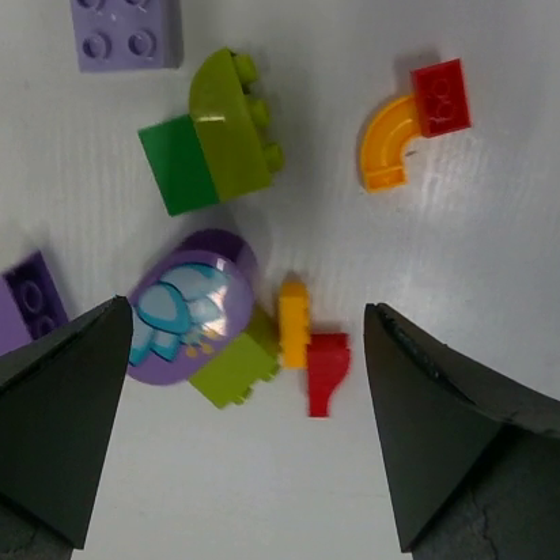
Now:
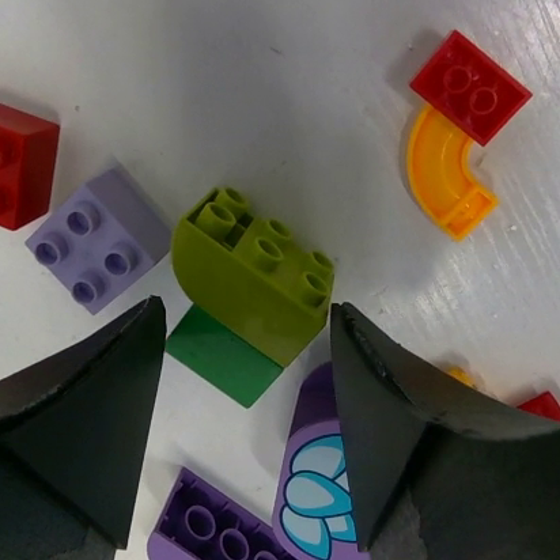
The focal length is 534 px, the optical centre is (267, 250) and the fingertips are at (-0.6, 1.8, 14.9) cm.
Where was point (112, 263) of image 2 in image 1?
[132, 40]
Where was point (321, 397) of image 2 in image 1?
[218, 239]
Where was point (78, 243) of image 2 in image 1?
[115, 8]
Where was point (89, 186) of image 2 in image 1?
out of view
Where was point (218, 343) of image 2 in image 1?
[189, 160]
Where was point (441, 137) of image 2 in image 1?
[399, 121]
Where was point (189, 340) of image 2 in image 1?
[167, 144]
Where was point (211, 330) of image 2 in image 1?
[190, 146]
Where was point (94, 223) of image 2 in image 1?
[143, 3]
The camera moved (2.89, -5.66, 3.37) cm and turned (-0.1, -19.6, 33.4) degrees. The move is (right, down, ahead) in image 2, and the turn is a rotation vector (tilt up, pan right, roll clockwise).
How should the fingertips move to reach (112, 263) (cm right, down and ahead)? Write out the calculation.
Same point in image 1: (132, 40)
Lens distortion: small
With the camera's turn undone = (132, 40) rotated by (0.1, 19.6, -33.4) degrees = (220, 104)
Disparity in y = 104 − 263 = -159 px
Pixels from centre = 104 − 250 = -146 px
Depth = (focal length × move down − pixels from centre × move ahead) ÷ disparity = (534 × (-5.66) − (-146) × 3.37) ÷ (-159) = (-3022.44 − (-492.02)) ÷ (-159) = -2530.42 ÷ (-159) = 15.9 cm
Right of the camera = (x − centre x) × depth ÷ focal length = (112 − 267) × 15.9 ÷ 534 = -4.6 cm
Down from the camera = (y − centre y) × depth ÷ focal length = (263 − 250) × 15.9 ÷ 534 = 0.4 cm
Offset = (right, down, depth) − fingertips = (-4.6, 0.4, 15.9) − (-0.6, 1.8, 14.9) = (-4.0, -1.4, 1.0) cm
Between the fingers? no
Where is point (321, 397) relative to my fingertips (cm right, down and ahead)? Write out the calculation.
Same point in image 1: (218, 239)
Lens distortion: small
With the camera's turn undone = (218, 239) rotated by (0.1, 19.6, -33.4) degrees = (395, 214)
Disparity in y = 214 − 397 = -183 px
Pixels from centre = 214 − 250 = -36 px
Depth = (focal length × move down − pixels from centre × move ahead) ÷ disparity = (534 × (-5.66) − (-36) × 3.37) ÷ (-183) = (-3022.44 − (-121.32)) ÷ (-183) = -2901.12 ÷ (-183) = 15.9 cm
Right of the camera = (x − centre x) × depth ÷ focal length = (321 − 267) × 15.9 ÷ 534 = 1.6 cm
Down from the camera = (y − centre y) × depth ÷ focal length = (397 − 250) × 15.9 ÷ 534 = 4.4 cm
Offset = (right, down, depth) − fingertips = (1.6, 4.4, 15.9) − (-0.6, 1.8, 14.9) = (2.2, 2.6, 1.0) cm
Between the fingers? no
